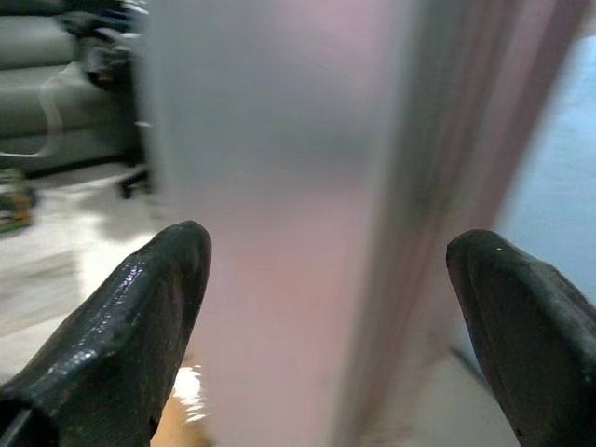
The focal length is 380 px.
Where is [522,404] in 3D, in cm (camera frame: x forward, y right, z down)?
(6.9, 4.1, 3.3)

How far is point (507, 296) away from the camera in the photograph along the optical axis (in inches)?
3.01

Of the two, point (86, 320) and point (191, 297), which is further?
point (191, 297)

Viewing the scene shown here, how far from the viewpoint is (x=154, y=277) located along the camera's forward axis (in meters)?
0.069

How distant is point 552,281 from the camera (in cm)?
7.0

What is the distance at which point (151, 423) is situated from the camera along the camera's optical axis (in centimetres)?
6.9

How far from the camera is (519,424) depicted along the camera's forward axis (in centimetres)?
7.1

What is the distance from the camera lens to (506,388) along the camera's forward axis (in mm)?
73

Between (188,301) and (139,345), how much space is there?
2.3cm

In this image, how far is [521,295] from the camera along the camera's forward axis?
0.073 meters

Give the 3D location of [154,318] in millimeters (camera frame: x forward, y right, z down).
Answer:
(67, -26, 17)

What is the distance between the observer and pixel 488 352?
0.079 m

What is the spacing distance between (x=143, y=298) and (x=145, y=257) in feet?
0.038

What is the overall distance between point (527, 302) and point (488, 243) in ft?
0.062

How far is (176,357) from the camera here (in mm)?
79

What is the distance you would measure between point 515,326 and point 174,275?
6.7 cm

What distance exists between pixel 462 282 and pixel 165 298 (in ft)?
0.223

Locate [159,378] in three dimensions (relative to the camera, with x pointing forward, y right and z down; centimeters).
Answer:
(6.9, -2.6, 2.9)
